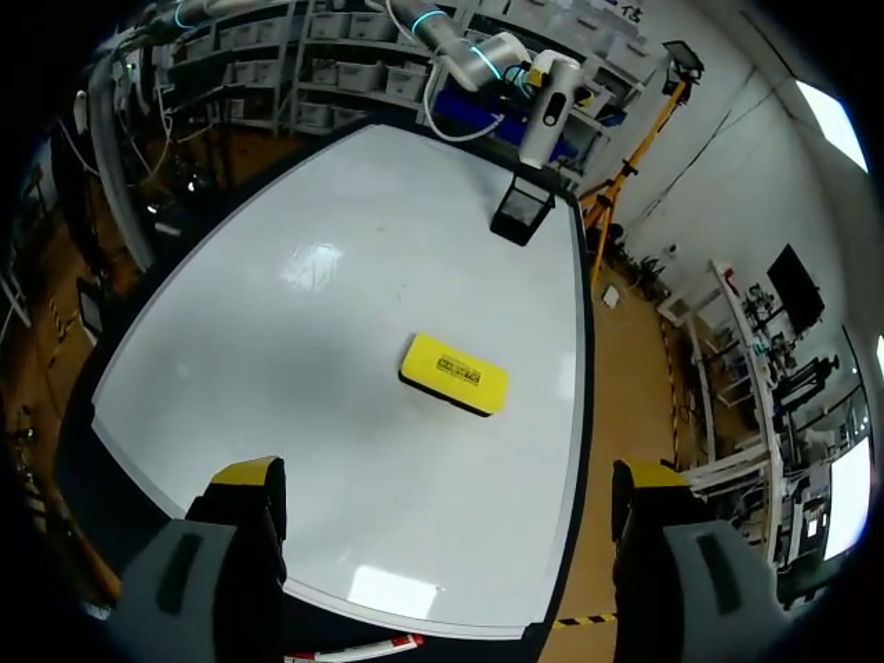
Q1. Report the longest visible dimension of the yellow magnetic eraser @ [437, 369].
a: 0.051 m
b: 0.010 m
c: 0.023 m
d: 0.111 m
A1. d: 0.111 m

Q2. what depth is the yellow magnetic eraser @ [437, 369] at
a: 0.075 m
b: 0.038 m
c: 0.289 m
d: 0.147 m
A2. c: 0.289 m

